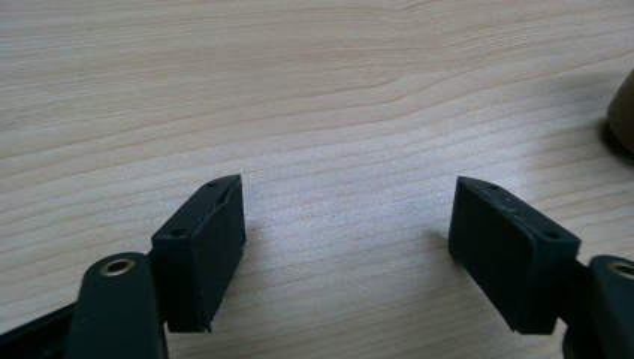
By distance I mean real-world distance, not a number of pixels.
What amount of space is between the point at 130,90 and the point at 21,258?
0.245 ft

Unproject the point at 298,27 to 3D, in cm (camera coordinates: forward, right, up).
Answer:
(16.0, -0.9, 7.5)

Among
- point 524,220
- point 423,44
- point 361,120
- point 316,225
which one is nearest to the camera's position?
point 524,220

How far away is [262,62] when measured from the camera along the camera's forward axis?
0.15m

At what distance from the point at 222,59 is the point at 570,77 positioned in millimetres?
158

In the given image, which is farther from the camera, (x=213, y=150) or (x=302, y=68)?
(x=302, y=68)

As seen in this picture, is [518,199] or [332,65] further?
[332,65]

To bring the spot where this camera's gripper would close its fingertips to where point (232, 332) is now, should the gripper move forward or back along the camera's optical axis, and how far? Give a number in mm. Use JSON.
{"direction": "back", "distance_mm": 20}

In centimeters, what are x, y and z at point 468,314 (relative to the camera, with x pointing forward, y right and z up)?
(9.5, 4.5, -4.0)

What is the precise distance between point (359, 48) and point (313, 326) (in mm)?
122

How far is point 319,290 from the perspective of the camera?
0.325 ft

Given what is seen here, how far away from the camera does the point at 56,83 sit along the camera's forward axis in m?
0.14

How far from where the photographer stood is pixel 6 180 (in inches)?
4.64

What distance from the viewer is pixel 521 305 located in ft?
0.21

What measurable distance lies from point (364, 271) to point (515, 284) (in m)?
0.05

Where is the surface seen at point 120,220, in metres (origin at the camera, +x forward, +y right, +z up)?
(0.110, -0.067, -0.014)

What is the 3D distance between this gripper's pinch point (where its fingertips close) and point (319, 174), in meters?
0.01

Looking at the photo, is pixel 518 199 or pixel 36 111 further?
pixel 36 111

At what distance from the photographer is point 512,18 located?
0.541 ft

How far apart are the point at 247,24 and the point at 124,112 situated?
7.3cm

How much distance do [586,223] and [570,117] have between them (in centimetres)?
4.9

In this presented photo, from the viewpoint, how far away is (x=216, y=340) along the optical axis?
0.303 feet

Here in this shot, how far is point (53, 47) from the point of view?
0.15 m

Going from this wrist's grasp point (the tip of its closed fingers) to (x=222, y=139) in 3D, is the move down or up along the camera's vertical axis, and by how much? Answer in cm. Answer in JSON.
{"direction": "up", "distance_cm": 2.3}

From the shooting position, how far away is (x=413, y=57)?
150 millimetres

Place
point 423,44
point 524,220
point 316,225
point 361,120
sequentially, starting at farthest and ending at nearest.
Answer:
1. point 423,44
2. point 361,120
3. point 316,225
4. point 524,220

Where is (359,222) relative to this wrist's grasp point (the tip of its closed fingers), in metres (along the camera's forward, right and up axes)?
(-0.003, 0.005, -0.007)
